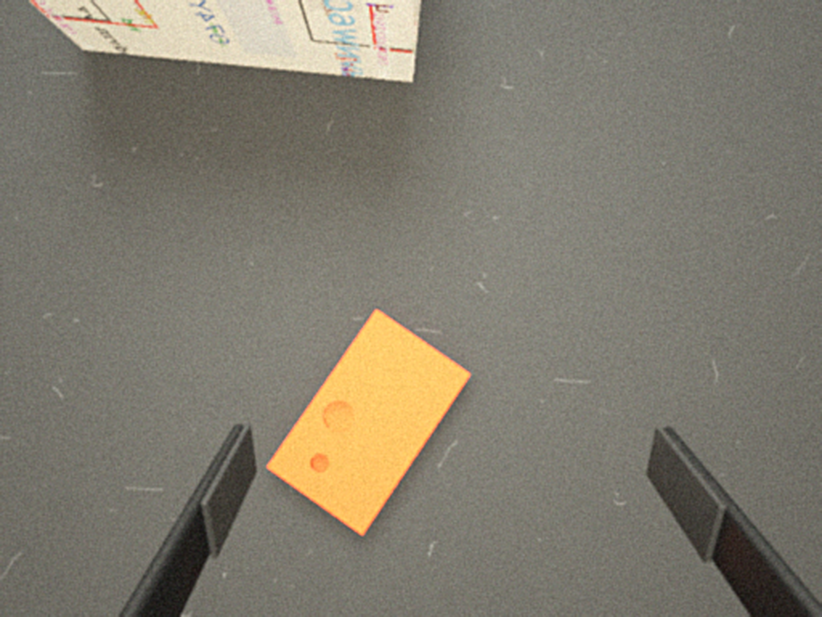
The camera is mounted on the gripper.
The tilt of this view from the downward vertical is 4 deg.
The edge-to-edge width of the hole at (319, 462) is 1 centimeter.
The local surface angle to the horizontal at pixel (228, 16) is 90 deg.
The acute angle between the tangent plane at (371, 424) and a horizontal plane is 0 deg.
